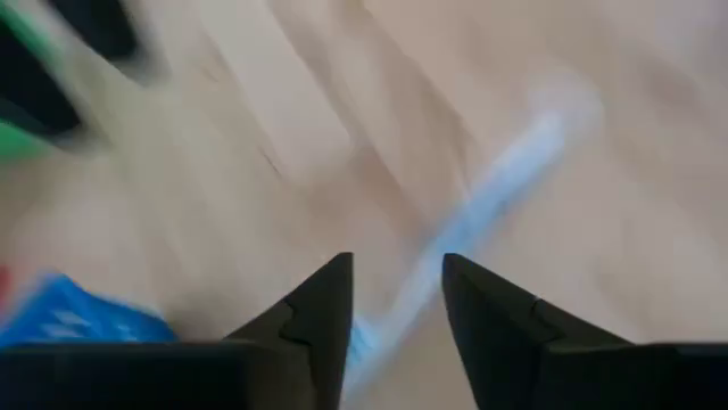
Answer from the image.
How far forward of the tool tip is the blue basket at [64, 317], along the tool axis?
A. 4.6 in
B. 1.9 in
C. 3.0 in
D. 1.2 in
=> D
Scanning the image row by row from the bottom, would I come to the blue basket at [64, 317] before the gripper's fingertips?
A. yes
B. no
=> A
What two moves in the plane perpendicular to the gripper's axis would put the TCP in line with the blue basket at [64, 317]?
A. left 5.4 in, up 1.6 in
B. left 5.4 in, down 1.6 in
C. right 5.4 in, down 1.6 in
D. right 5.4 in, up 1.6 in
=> B
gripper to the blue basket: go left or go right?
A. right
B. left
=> B
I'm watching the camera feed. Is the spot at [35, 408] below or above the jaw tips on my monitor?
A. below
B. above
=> A
